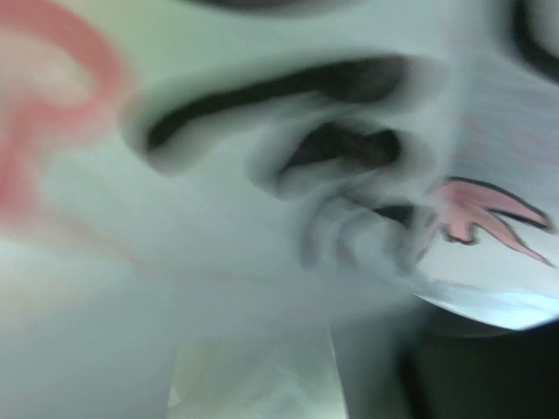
Which is closer to where the photo was taken from, the spot at pixel (548, 341) or the spot at pixel (134, 31)?
A) the spot at pixel (134, 31)
B) the spot at pixel (548, 341)
=> B)
how far apart the spot at pixel (548, 341) and the spot at pixel (246, 78)
A) 0.066 meters
B) 0.101 meters
=> B)
need distance the spot at pixel (191, 70) to the spot at pixel (176, 67)
=> 0.005 meters
I need to know if the spot at pixel (191, 70) is closer than 0.3 meters to the camera.
A) Yes
B) No
=> A)
the depth at the spot at pixel (236, 81)?
A) 0.191 meters
B) 0.116 meters
=> B)
